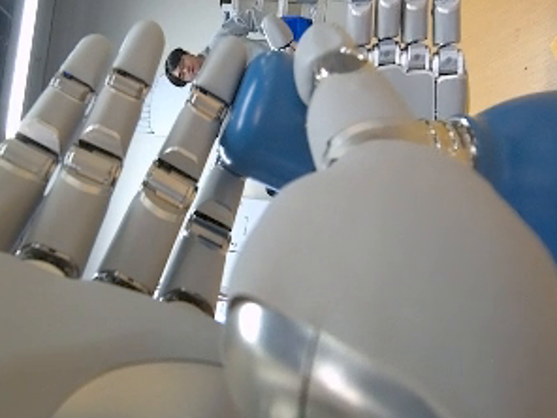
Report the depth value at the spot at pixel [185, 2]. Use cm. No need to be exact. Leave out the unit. 378
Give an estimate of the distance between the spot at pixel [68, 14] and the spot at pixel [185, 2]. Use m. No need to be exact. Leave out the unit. 1.16
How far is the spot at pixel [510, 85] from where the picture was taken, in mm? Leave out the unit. 533
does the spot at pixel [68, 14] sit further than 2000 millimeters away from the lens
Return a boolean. True
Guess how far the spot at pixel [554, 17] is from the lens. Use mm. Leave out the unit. 481
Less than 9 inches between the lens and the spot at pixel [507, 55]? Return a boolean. False
